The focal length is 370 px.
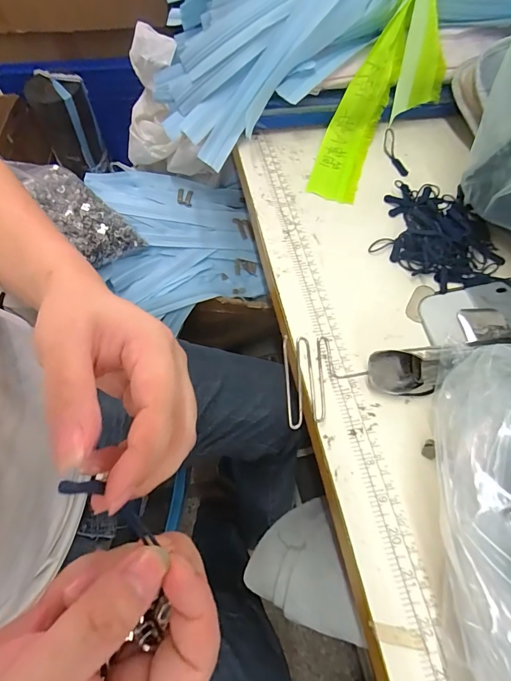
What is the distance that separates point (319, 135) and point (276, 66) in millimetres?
92

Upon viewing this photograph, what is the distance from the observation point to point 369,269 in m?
0.378

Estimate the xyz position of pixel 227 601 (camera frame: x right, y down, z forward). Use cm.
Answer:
(-4.0, 33.7, 53.7)

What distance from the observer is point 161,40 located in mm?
479

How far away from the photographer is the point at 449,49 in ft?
1.422

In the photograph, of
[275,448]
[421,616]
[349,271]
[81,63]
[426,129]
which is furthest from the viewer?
[81,63]

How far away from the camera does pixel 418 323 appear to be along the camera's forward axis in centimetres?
36.1

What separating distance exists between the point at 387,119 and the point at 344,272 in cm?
22.6

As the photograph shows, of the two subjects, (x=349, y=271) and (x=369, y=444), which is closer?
(x=369, y=444)

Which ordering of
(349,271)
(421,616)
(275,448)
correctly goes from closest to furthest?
(421,616)
(349,271)
(275,448)

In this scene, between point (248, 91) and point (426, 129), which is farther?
point (426, 129)

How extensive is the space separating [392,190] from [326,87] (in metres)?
0.147

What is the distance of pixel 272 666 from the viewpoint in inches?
19.95

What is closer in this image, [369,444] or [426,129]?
[369,444]

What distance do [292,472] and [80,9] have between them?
41.48 inches

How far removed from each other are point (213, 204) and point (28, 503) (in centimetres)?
51.4

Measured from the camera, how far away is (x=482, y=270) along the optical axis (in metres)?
0.375

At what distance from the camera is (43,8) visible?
682 mm

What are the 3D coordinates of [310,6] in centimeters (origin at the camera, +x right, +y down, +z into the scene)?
(6.0, -36.1, 35.9)

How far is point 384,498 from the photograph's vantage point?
0.308 meters

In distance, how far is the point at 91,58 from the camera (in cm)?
79.2

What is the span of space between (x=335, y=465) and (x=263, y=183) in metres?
0.299

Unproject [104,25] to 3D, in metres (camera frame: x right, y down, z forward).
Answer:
(-0.344, -0.723, 0.730)
